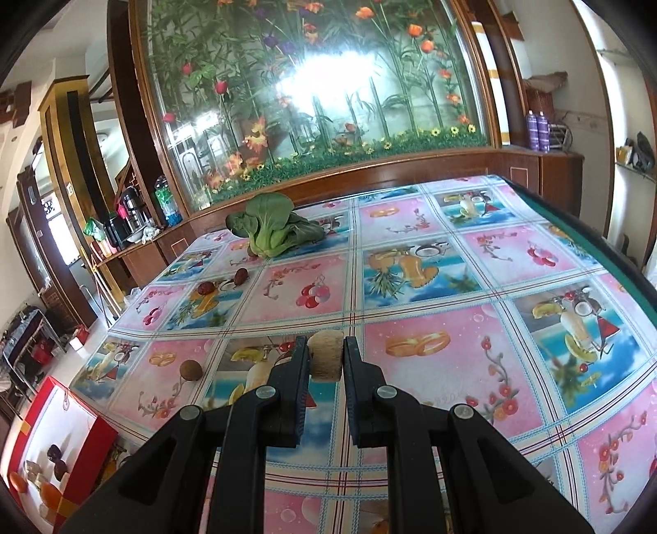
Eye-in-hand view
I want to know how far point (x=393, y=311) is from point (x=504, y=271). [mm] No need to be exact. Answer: 138 mm
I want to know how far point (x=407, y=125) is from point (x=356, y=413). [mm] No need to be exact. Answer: 1349 mm
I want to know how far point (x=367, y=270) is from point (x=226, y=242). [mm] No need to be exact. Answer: 374 mm
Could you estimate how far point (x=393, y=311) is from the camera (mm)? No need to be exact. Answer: 231 mm
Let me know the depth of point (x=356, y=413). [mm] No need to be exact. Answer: 67 mm
